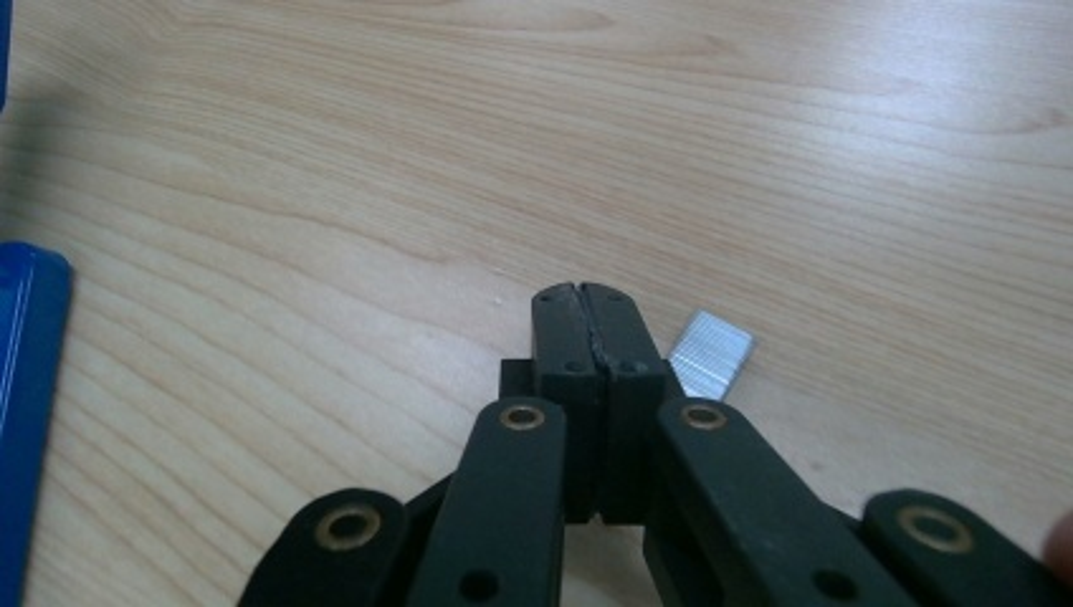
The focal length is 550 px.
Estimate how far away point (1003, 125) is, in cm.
13.2
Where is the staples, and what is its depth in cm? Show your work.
Position in the image: (712, 352)
Edges: (679, 344), (738, 373)
Span in the image = sqrt((738 - 679)^2 + (373 - 344)^2) = 66 px
Real span: about 1.2 cm
Depth = focal length * real span / span in the image = 550 * 1.2 / 66 = 10.0 cm
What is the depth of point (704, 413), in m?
0.074
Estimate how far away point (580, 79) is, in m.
0.155
